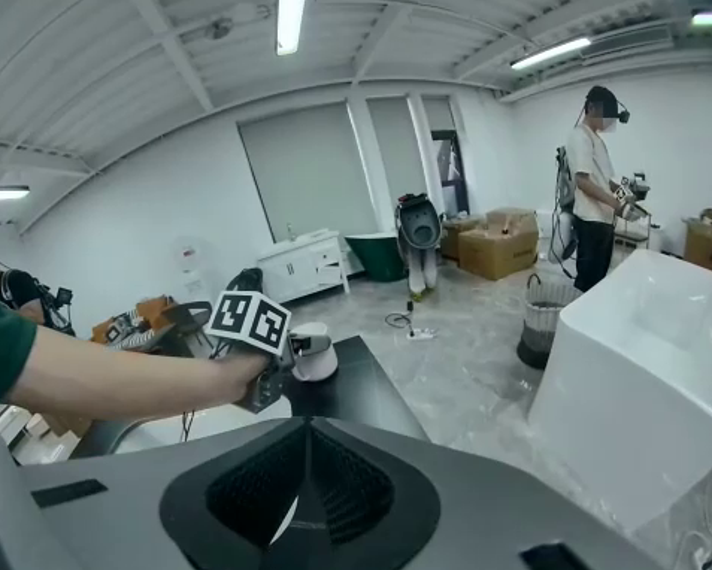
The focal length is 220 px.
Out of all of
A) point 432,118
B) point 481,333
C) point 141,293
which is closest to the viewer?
point 481,333

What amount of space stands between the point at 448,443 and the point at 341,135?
11.716ft

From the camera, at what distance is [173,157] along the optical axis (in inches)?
84.11

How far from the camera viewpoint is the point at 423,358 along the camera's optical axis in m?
1.512

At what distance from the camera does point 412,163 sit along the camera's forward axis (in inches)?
133.29

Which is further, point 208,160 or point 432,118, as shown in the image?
point 432,118

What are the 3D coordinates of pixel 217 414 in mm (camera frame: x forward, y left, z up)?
(379, 291, -277)

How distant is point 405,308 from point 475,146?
10.930 ft

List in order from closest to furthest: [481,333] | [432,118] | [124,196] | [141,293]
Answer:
1. [481,333]
2. [124,196]
3. [141,293]
4. [432,118]

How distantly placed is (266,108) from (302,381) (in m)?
3.365

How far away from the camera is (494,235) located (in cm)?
238.7

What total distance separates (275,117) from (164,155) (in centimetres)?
154.3

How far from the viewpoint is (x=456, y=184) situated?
3.914 m

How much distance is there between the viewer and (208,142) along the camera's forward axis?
226.5cm

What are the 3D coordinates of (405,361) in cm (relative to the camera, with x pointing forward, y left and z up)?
(152.4, -35.2, -52.7)

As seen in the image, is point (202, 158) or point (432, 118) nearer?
point (202, 158)

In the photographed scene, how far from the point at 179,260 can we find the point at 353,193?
2.514m

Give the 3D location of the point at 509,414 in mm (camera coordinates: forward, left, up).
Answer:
(970, -812, -629)

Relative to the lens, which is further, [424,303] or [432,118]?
[432,118]

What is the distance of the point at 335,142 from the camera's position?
2.943 meters

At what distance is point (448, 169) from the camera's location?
3822 mm

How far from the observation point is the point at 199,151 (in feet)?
7.377

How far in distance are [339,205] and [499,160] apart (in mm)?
3165
